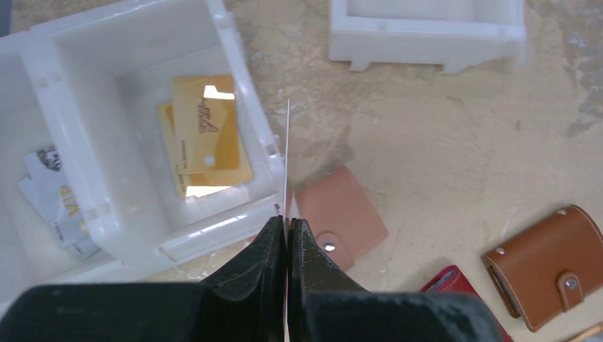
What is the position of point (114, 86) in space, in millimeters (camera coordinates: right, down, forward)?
(-164, -73, 260)

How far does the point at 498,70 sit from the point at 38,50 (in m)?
0.379

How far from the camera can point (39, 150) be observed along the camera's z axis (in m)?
0.262

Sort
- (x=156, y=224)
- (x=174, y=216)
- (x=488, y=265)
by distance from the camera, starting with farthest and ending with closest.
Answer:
(x=488, y=265)
(x=174, y=216)
(x=156, y=224)

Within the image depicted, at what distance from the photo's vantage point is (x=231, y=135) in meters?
0.273

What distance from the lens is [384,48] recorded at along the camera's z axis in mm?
248

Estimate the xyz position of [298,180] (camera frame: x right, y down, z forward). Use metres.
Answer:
(-0.007, 0.008, 0.283)

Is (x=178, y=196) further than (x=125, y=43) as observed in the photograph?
Yes

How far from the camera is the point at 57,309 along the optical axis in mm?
31

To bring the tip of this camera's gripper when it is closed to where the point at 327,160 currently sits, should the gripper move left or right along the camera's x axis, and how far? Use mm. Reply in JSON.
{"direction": "right", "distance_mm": 28}

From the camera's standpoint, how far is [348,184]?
0.264 meters

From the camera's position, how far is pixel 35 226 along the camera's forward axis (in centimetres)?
26.0

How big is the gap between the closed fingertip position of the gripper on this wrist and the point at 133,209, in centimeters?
13.3

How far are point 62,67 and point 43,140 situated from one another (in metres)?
0.106

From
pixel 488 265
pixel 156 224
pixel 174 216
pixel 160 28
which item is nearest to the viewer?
pixel 160 28

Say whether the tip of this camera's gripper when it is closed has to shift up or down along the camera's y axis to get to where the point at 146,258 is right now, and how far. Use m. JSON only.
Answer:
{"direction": "down", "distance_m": 0.039}

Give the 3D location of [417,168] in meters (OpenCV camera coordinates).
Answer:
(0.107, -0.004, 0.294)

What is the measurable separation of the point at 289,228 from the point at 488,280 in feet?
0.881

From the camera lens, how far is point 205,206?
27.3 cm

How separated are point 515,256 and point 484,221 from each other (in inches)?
1.57

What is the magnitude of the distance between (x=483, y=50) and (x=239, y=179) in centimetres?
23.3

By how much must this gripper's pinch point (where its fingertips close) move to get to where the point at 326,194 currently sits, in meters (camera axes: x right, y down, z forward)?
(0.025, -0.006, 0.115)

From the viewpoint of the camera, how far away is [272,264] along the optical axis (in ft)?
0.285

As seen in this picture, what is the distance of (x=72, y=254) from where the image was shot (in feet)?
0.866

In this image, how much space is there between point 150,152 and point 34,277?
14.4cm

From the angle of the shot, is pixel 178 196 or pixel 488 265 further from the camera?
pixel 488 265

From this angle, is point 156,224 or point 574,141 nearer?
point 156,224
